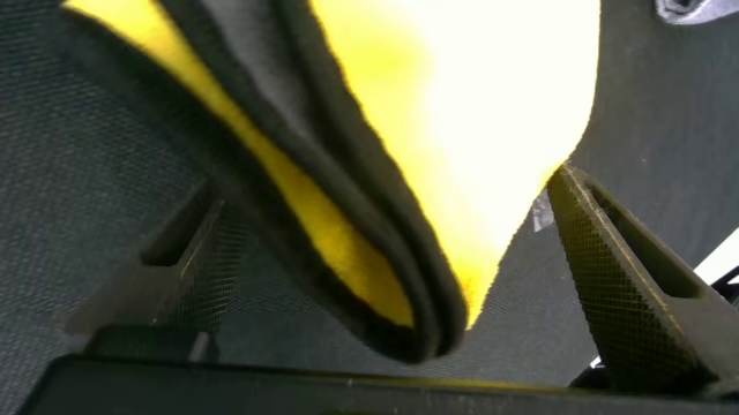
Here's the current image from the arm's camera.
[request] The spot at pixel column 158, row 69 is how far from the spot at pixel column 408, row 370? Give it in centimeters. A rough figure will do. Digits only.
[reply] 17
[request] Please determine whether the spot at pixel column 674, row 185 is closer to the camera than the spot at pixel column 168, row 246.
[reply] no
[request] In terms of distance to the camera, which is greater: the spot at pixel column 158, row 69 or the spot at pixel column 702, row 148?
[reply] spot at pixel column 702, row 148
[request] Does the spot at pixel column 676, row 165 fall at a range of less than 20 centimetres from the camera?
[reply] no
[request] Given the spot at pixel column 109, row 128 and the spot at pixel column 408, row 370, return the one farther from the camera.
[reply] spot at pixel column 408, row 370
